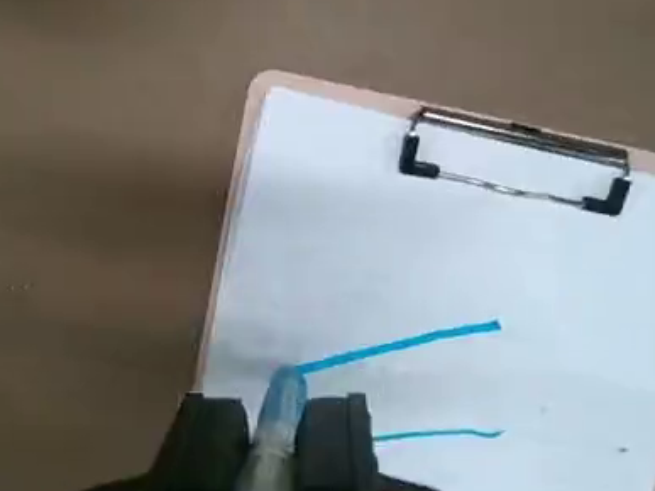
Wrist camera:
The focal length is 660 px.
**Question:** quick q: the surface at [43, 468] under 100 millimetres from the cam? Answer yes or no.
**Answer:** No.

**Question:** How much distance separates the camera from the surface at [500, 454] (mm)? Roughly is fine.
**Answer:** 296 millimetres.

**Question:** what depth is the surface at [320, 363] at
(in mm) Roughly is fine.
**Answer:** 276 millimetres.

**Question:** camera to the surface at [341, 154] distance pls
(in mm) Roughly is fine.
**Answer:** 257 millimetres.

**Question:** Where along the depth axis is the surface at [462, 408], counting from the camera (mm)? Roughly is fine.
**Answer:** 288 millimetres.

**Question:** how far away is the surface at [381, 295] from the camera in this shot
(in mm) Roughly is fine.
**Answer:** 272 millimetres.

